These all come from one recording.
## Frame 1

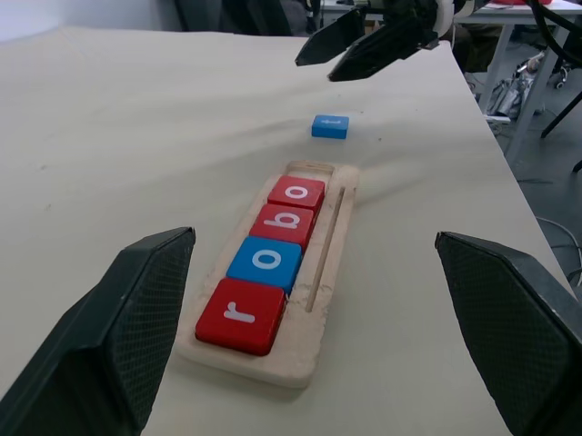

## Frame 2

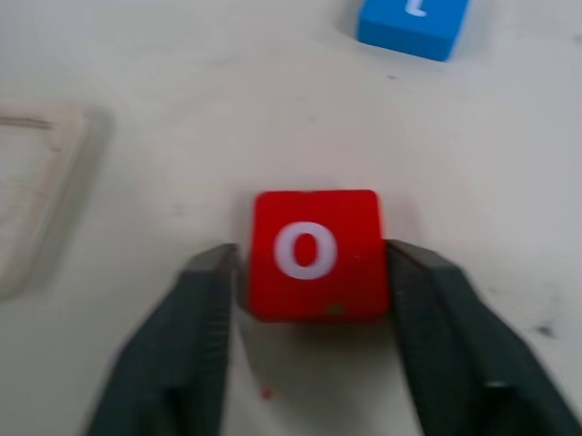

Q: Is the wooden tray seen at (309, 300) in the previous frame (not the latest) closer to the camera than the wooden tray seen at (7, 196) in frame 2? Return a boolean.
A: False
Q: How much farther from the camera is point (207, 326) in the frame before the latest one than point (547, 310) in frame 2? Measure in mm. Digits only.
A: 43
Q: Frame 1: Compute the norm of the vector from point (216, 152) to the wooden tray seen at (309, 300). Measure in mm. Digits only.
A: 191
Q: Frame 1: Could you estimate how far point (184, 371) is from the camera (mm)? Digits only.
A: 147
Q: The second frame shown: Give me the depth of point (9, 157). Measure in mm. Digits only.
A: 124
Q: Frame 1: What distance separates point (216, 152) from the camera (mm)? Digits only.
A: 313
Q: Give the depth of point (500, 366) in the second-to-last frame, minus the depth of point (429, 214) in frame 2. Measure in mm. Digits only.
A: -42
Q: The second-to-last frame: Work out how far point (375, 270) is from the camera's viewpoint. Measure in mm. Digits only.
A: 200
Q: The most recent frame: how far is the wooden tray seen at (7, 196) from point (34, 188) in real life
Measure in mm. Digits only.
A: 7
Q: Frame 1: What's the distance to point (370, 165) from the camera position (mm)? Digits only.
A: 295
